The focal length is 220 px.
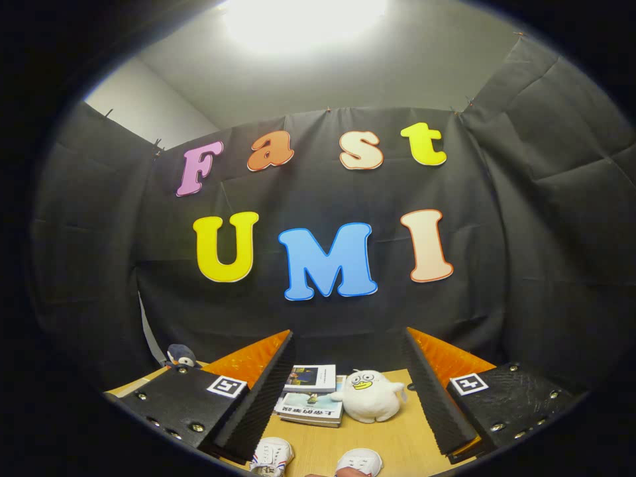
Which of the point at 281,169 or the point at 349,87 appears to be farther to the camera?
the point at 349,87

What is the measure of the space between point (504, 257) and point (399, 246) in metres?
0.421

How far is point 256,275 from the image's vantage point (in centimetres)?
87.9

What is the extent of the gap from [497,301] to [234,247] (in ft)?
3.617

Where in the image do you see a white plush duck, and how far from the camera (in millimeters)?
[369, 395], 384 millimeters

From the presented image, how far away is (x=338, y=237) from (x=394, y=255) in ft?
0.759

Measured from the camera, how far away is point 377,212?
83.0 centimetres

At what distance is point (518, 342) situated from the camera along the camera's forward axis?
16.29 inches

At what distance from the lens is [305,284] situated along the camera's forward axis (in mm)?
833

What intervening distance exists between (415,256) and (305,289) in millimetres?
447

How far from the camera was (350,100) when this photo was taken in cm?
219.6

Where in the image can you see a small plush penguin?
(181,356)

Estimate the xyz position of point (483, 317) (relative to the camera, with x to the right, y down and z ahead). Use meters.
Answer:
(0.599, 0.335, 0.581)

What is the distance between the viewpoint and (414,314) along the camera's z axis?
0.715m

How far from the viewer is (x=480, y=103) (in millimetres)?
622

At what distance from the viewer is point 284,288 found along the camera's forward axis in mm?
849

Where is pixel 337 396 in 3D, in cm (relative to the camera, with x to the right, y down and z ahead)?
(3.2, 48.5, 43.6)

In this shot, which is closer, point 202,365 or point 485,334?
point 485,334
